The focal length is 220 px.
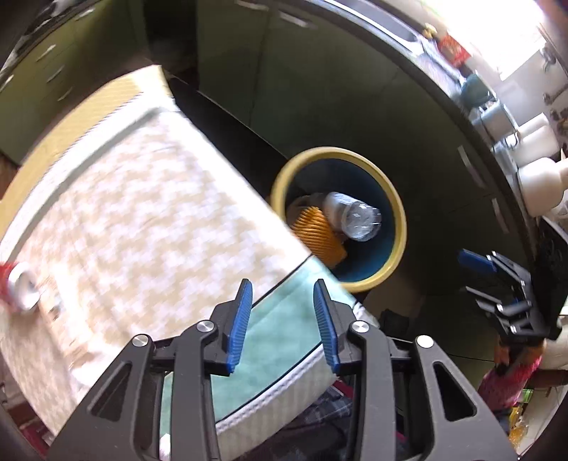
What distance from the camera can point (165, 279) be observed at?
20.6 cm

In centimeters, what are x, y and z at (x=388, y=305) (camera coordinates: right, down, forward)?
(55.8, 37.9, 100.3)

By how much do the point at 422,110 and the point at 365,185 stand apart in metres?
0.29

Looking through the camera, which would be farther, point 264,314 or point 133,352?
point 264,314

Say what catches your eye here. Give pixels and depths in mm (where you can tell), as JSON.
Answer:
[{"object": "pale green cloth", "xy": [280, 340], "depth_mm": 218}, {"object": "clear plastic bottle", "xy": [351, 216]}]

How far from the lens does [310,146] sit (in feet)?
2.63

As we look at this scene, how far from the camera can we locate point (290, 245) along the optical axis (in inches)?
9.75

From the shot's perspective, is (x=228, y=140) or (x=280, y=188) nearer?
(x=280, y=188)

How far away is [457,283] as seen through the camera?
70.1 cm

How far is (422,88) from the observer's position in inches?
13.70

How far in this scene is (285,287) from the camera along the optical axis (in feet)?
0.76

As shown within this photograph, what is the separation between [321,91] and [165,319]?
69.1 cm

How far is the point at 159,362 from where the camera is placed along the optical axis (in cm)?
6.0

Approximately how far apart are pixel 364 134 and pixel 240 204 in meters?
0.53

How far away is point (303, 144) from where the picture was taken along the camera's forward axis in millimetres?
818

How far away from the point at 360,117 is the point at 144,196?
1.945ft

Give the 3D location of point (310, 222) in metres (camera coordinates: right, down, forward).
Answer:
(0.044, -0.016, 0.343)
